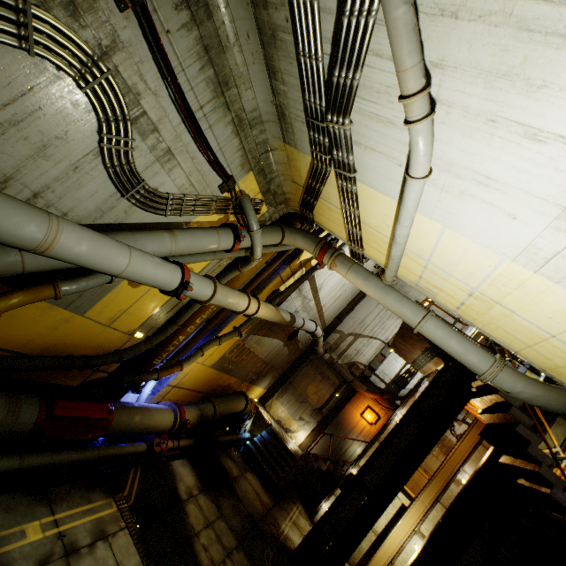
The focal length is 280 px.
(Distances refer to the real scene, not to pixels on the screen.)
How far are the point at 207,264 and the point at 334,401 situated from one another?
42.6 feet

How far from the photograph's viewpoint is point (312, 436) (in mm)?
15914

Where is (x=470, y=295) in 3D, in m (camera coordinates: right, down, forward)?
(3.29, 0.23, 4.98)

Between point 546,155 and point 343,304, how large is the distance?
15.7 meters

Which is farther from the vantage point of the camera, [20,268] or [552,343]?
[552,343]

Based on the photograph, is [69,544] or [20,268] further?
[69,544]

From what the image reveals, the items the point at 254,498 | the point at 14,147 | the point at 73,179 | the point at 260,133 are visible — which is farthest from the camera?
the point at 254,498

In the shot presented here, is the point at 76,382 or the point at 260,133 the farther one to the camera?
the point at 76,382

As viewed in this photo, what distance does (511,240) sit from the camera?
11.7 feet

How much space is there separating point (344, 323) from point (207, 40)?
16.4 meters

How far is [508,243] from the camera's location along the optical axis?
12.0 ft

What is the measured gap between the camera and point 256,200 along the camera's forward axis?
22.1 ft

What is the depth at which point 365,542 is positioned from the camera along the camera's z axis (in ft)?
39.7

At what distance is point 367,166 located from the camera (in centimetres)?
452

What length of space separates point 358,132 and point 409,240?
6.84 feet

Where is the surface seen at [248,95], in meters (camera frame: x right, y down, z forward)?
(-0.61, -3.36, 5.06)

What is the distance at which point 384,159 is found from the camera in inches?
164

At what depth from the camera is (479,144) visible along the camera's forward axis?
9.93 ft

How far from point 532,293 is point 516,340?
1439 millimetres

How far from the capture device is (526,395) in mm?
5203

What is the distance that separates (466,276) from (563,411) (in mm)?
3220

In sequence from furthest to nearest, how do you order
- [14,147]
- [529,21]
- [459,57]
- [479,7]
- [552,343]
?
[552,343] → [14,147] → [459,57] → [479,7] → [529,21]

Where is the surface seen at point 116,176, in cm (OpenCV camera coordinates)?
(-255, -163, 433)
